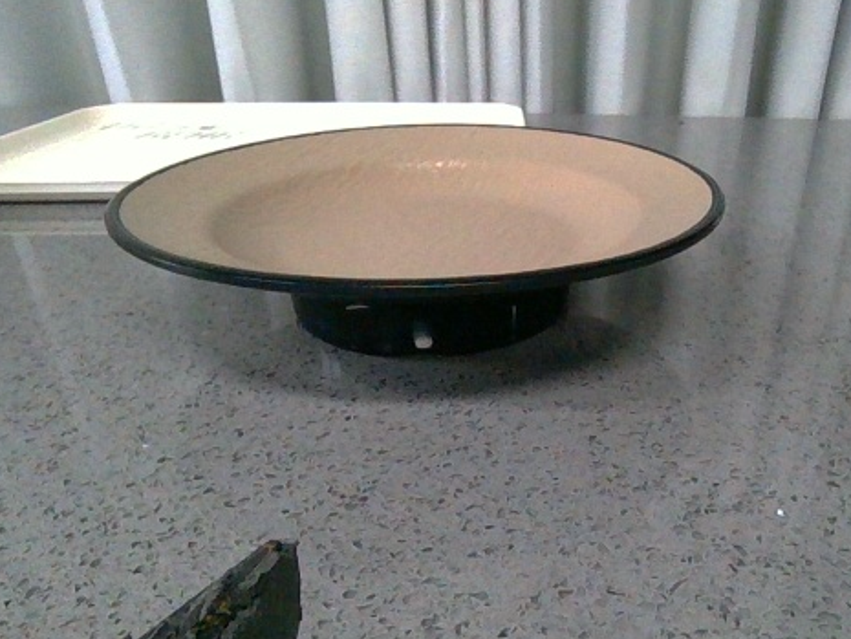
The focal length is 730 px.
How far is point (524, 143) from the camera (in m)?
0.352
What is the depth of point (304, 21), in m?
0.699
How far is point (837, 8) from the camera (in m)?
0.634
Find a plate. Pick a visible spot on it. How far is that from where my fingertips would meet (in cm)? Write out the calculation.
Where the fingertips would meet: at (577, 564), depth ≈ 10.0 cm
Plate: at (420, 209), depth ≈ 34.3 cm
Ahead = object depth - fingertip depth = 34.3 - 10.0 = 24.3 cm
Right of the fingertips ≈ -5.5 cm
Down from the fingertips ≈ -11.2 cm
Straight-line distance = sqrt(ahead^2 + right^2 + down^2) = sqrt(24.3^2 + (-5.5)^2 + (-11.2)^2) = 27.3 cm
